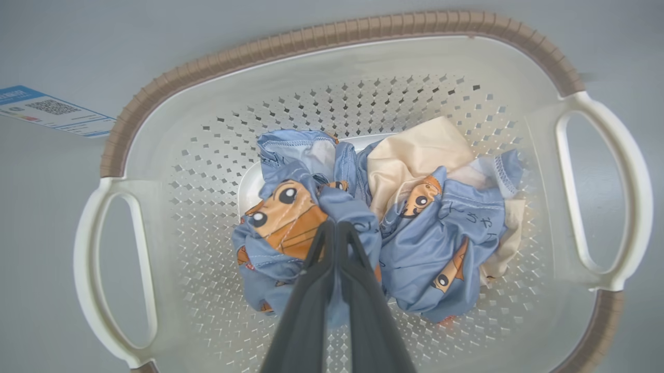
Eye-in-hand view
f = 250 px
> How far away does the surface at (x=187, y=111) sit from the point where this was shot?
Close to 156 mm.
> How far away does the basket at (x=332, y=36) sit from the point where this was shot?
Close to 135 mm.
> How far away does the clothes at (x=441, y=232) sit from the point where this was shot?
Close to 179 mm.
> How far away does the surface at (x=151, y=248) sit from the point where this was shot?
Close to 154 mm.
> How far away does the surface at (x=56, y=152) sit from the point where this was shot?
Close to 258 mm.
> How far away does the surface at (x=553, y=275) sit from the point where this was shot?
Close to 159 mm.
